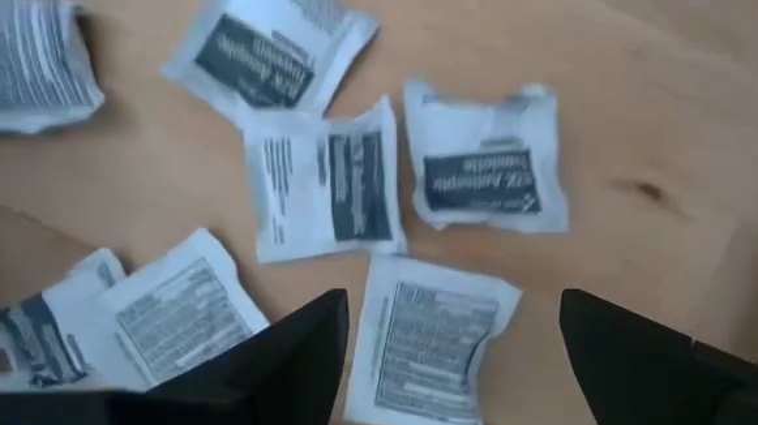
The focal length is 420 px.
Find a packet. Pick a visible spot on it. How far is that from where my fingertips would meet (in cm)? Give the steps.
Where the fingertips would meet: at (460, 311), depth ≈ 11.0 cm
Packet: at (483, 146), depth ≈ 13.3 cm
Ahead = object depth - fingertip depth = 13.3 - 11.0 = 2.3 cm
Right of the fingertips ≈ 0.9 cm
Down from the fingertips ≈ -4.8 cm
Distance = √(ahead² + right² + down²) = √(2.3² + 0.9² + (-4.8)²) = 5.4 cm
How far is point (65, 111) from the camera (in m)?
0.137
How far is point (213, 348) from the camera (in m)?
0.138
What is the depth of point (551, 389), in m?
0.140
